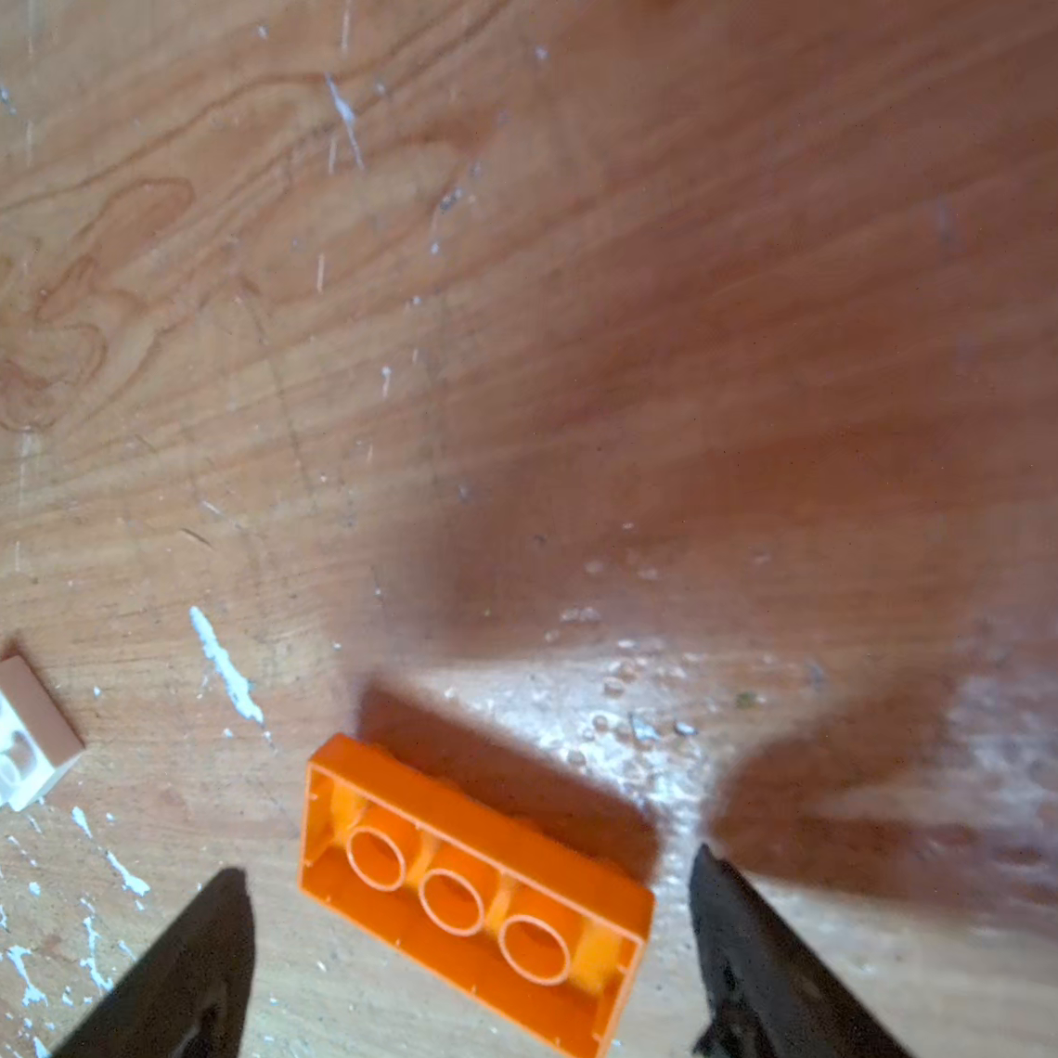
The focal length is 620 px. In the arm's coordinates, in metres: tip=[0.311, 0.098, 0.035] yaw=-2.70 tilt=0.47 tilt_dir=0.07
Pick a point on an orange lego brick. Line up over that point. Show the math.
Orange lego brick: at (474, 896)
Going straight down, the gripper lands at: (508, 842)
Offset right in the image: about -0.004 m
Offset up in the image: about -0.011 m
Image right, in the arm's axes = (cos(yaw), sin(yaw)) = (cos(-2.70), sin(-2.70)) = (-0.904, -0.427)
Image up, in the arm's axes = (-sin(yaw), cos(yaw)) = (0.427, -0.904)
Move = offset right * image right + offset up * image up = -0.004 * (-0.904, -0.427) + (-0.011) * (0.427, -0.904) = (-0.001, 0.012) m
New position = tip + move = (0.311, 0.098) + (-0.001, 0.012) = (0.310, 0.110) m
Distance to move = sqrt((-0.001)^2 + 0.012^2) = 0.012 m
Lined up before the move (within 0.02 m)? 0.012 < 0.02, so yes
